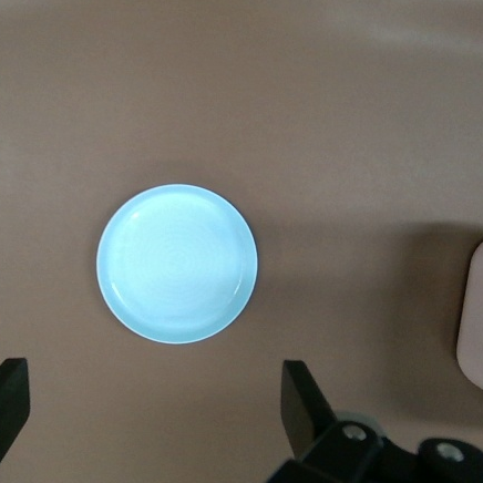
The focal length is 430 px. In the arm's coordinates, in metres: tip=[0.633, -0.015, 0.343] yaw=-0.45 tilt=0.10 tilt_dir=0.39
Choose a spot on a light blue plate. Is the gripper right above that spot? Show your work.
Light blue plate: at (176, 253)
Going straight down, the gripper lands at: (153, 271)
Offset right in the image ≈ 0.027 m
Offset up in the image ≈ 0.022 m
Image right, in the arm's axes = (cos(yaw), sin(yaw)) = (cos(-0.45), sin(-0.45)) = (0.900, -0.435)
Image up, in the arm's axes = (-sin(yaw), cos(yaw)) = (0.435, 0.900)
Move = offset right * image right + offset up * image up = 0.027 * (0.900, -0.435) + 0.022 * (0.435, 0.900) = (0.034, 0.008) m
New position = tip + move = (0.633, -0.015) + (0.034, 0.008) = (0.667, -0.007) m
Length of the move = sqrt(0.034^2 + 0.008^2) = 0.035 m
Lined up (within 0.02 m)? 0.035 >= 0.02, so no
